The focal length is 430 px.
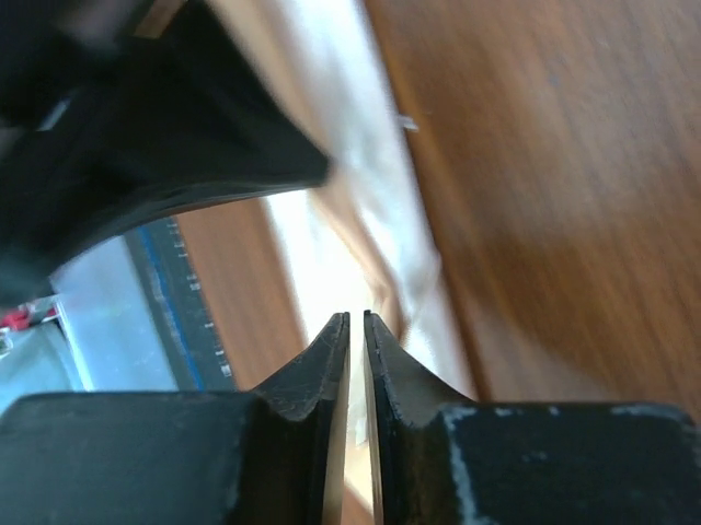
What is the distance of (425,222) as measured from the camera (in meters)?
0.167

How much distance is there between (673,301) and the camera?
11.7cm

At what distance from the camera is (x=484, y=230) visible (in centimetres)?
15.1

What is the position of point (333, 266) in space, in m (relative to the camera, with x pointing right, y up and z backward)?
(-0.012, 0.001, -0.209)

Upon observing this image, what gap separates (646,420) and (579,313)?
0.373 feet

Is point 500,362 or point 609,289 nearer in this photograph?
point 609,289

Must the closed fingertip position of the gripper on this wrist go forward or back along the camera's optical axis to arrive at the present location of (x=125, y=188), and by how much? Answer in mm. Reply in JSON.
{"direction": "back", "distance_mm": 40}

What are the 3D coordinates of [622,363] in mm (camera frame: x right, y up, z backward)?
(80, -29, -130)

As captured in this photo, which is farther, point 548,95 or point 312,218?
point 312,218

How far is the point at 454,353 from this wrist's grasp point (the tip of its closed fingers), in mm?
48

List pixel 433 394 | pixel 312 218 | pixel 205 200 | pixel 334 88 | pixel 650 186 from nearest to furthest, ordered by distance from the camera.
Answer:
1. pixel 433 394
2. pixel 650 186
3. pixel 205 200
4. pixel 334 88
5. pixel 312 218

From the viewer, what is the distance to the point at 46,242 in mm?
88

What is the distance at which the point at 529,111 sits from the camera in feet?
0.428

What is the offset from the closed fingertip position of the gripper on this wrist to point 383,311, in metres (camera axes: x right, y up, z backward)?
(0.012, 0.000, -0.037)

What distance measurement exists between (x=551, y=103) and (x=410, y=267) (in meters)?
0.076

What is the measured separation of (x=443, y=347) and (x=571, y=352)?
0.159 ft

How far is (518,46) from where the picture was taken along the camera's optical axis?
0.128 m

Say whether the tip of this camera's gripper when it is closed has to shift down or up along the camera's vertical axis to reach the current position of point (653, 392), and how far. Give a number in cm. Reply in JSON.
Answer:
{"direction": "down", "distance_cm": 1.9}

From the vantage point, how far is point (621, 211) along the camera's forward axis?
0.395 ft

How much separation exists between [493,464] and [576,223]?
11.5 cm

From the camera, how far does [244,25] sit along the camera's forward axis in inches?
7.74

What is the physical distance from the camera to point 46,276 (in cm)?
9.0

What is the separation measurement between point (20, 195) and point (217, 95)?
0.069 meters

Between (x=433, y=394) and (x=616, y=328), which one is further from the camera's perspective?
(x=616, y=328)

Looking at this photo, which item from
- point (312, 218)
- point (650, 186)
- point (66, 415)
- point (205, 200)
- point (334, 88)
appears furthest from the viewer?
point (312, 218)

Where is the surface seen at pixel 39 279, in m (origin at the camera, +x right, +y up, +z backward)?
(-0.067, -0.002, -0.089)

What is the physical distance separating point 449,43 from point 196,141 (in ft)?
0.291
